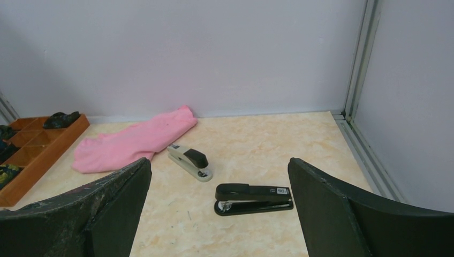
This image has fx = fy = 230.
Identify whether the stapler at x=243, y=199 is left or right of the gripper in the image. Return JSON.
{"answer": "right"}
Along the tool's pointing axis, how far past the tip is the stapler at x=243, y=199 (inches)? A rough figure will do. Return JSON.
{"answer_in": 4}
